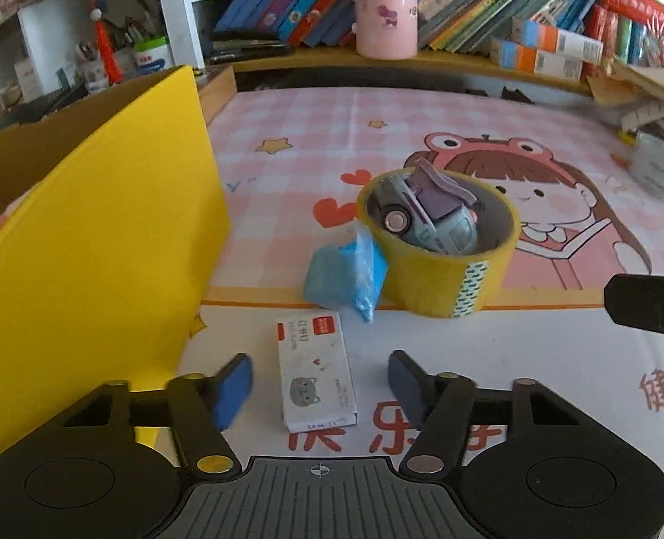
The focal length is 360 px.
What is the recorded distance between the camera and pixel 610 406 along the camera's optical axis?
13.3 cm

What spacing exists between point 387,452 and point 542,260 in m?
0.16

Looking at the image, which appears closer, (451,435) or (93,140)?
(451,435)

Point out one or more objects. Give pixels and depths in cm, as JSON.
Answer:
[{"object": "small white box", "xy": [316, 372], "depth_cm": 14.7}, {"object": "yellow cardboard box", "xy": [81, 254], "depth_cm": 9.8}, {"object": "yellow tape roll", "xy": [440, 278], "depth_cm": 16.2}, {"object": "crumpled blue plastic packet", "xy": [344, 276], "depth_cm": 15.7}]

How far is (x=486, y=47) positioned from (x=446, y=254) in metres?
0.46

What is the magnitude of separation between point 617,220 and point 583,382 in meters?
0.17

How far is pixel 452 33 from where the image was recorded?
16.90 inches

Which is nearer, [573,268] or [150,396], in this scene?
[150,396]

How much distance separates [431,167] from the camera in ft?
0.56

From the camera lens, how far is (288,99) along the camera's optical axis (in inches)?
16.29

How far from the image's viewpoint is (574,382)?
146 mm

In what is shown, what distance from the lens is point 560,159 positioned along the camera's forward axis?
0.982ft

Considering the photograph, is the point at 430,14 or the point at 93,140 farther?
the point at 430,14

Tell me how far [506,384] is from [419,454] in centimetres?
11.2

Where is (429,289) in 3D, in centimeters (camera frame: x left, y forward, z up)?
(-4.7, 16.9, -1.0)

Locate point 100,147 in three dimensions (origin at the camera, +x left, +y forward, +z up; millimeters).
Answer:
(82, 103, 44)

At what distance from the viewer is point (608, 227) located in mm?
226

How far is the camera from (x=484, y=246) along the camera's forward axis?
0.17m
